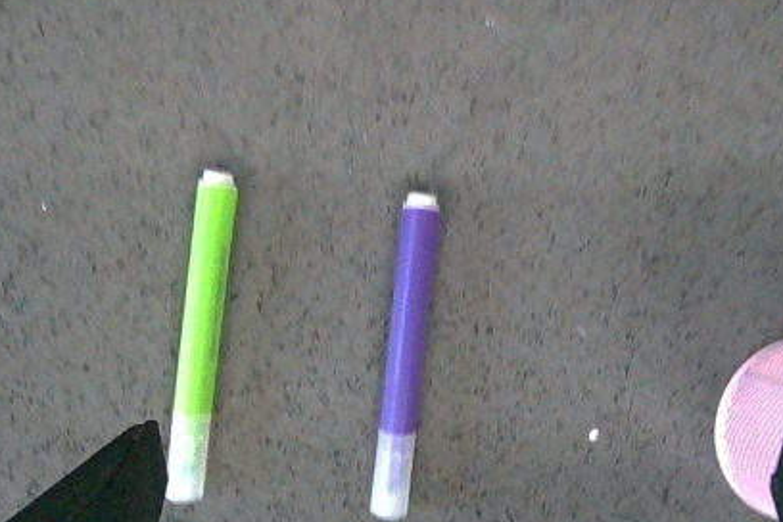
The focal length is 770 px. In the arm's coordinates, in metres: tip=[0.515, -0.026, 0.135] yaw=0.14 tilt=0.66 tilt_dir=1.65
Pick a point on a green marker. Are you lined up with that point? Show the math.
Green marker: pixel (215, 187)
Going straight down, the gripper lands at: (383, 414)
Error right in the picture ≈ -0.067 m
Error up in the picture ≈ 0.087 m
Picture right, in the arm's axes = (cos(yaw), sin(yaw)) = (cos(0.14), sin(0.14)) = (0.990, 0.140)
Picture up, in the arm's axes = (-sin(yaw), cos(yaw)) = (-0.140, 0.990)
Move = error right × picture right + error up × picture up = -0.067 × (0.990, 0.140) + 0.087 × (-0.140, 0.990) = (-0.079, 0.077) m
Target = tip + move = (0.515, -0.026) + (-0.079, 0.077) = (0.436, 0.051) m
Length of the move = √((-0.079)² + 0.077²) = 0.110 m
Lined up (within 0.02 m)? 0.110 ≥ 0.02, so no
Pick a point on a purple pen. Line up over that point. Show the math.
Purple pen: pixel (421, 213)
Going straight down, the gripper lands at: (383, 414)
Error right in the picture ≈ 0.012 m
Error up in the picture ≈ 0.080 m
Picture right, in the arm's axes = (cos(yaw), sin(yaw)) = (cos(0.14), sin(0.14)) = (0.990, 0.140)
Picture up, in the arm's axes = (-sin(yaw), cos(yaw)) = (-0.140, 0.990)
Move = error right × picture right + error up × picture up = 0.012 × (0.990, 0.140) + 0.080 × (-0.140, 0.990) = (0.001, 0.081) m
Target = tip + move = (0.515, -0.026) + (0.001, 0.081) = (0.516, 0.055) m
Length of the move = √(0.001² + 0.081²) = 0.081 m
Lined up before the move (within 0.02 m)? 0.081 ≥ 0.02, so no
